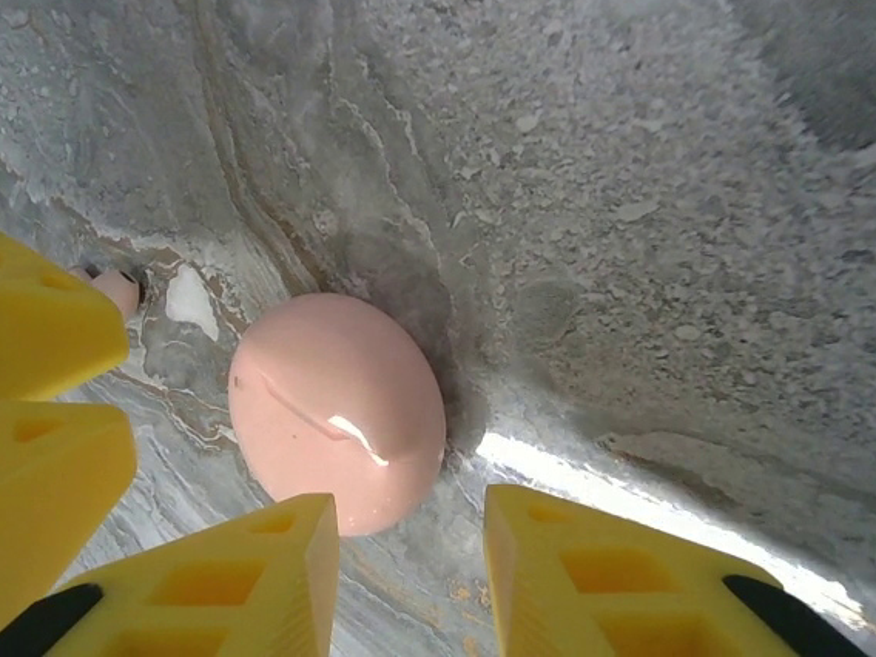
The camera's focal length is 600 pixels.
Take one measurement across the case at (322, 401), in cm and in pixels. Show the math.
Actual span ≈ 4.7 cm
Opposite edges: (234, 354), (440, 466)
Span in the image = √((440 - 234)² + (466 - 354)²) = 234 px
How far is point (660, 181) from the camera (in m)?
0.091
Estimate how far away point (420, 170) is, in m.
0.114
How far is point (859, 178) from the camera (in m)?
0.078
